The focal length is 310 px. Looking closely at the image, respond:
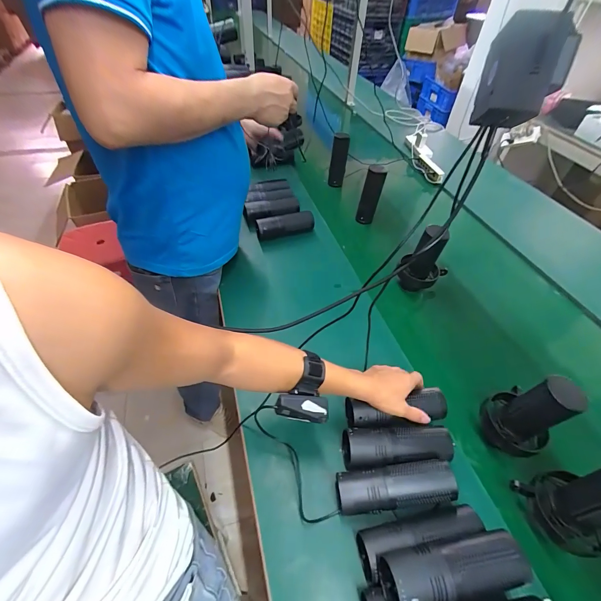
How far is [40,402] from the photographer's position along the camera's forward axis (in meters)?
0.16

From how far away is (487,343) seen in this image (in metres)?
0.71

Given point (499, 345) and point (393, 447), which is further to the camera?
point (499, 345)

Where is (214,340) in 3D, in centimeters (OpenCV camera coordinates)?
(-9.6, 4.5, 34.8)

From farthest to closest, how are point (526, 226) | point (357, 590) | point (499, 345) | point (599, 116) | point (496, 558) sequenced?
point (599, 116) → point (526, 226) → point (499, 345) → point (357, 590) → point (496, 558)

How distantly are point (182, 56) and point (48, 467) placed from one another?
574 mm

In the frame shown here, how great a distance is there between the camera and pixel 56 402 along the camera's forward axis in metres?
0.17

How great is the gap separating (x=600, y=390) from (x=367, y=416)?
185.5 cm

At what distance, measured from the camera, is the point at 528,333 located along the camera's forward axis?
1816mm

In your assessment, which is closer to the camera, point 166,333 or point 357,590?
point 166,333

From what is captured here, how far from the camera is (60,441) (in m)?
0.18

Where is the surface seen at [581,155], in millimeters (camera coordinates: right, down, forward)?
(1391, -718, 1532)

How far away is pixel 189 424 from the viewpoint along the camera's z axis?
1.20 meters

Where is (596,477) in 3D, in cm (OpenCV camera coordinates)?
(36.6, 21.9, 38.2)

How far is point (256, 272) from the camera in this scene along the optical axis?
2.868ft

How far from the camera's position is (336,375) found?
45.3cm

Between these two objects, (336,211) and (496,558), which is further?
(336,211)

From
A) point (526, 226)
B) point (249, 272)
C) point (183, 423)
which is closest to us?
point (249, 272)

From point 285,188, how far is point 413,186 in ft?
2.07

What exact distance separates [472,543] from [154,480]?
1.251ft

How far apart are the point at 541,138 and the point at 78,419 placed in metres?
2.12

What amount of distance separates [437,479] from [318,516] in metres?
0.18

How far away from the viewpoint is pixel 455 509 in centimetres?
43.4
